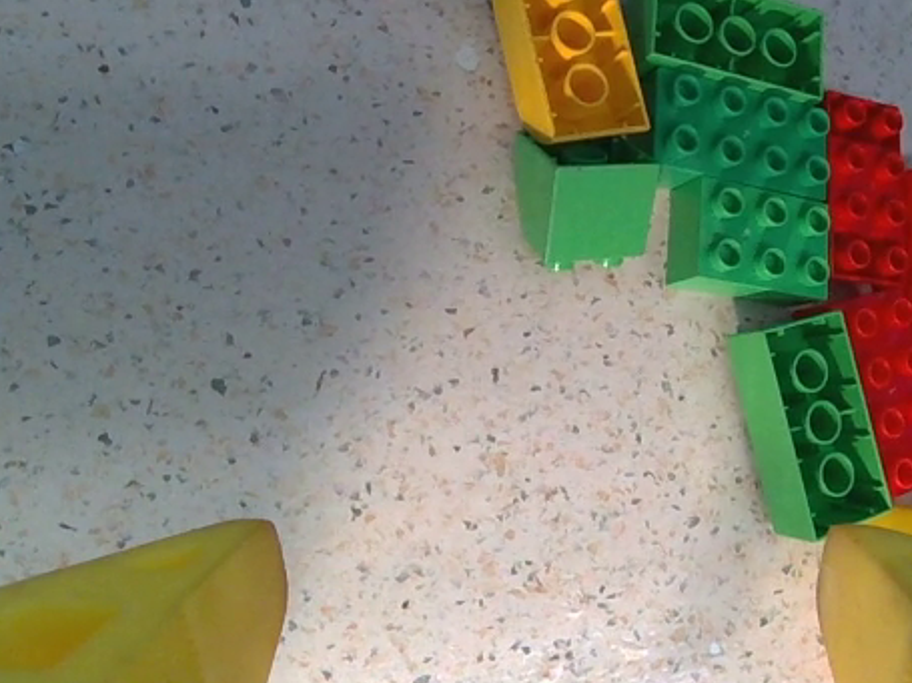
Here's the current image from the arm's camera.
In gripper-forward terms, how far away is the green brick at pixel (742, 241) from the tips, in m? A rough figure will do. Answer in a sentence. Looking down the gripper's axis, the fingertips are behind the green brick at pixel (742, 241) by 0.15 metres.
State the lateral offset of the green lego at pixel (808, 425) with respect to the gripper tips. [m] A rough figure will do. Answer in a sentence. The off-center distance of the green lego at pixel (808, 425) from the gripper centerline is 0.08 metres right.
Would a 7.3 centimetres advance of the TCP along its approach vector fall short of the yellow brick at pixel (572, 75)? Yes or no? yes
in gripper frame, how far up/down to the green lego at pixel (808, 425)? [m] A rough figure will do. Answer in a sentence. For the arm to point straight at the green lego at pixel (808, 425), its up/down shift in the tool frame is 0.07 metres down.
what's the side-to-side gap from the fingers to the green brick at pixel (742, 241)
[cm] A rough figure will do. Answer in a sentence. The lateral move that lines the hand up with the green brick at pixel (742, 241) is 6 centimetres right.
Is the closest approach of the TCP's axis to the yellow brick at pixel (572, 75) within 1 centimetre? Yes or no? no
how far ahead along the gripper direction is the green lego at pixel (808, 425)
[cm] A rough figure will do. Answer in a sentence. The gripper's remaining advance to be level with the green lego at pixel (808, 425) is 12 centimetres.
